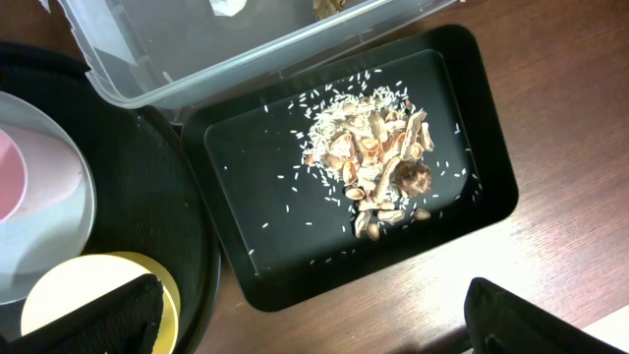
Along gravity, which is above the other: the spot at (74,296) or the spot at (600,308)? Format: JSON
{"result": "spot at (74,296)"}

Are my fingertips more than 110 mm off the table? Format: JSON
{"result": true}

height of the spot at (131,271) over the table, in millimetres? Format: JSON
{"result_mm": 48}

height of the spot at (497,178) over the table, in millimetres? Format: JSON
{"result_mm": 24}

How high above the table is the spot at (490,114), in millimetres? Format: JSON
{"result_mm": 37}

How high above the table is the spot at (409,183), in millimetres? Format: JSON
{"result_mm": 30}

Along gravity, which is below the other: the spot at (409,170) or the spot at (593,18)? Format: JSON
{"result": "spot at (593,18)"}

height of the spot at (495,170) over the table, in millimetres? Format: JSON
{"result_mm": 24}

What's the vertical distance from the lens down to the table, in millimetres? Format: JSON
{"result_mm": 313}

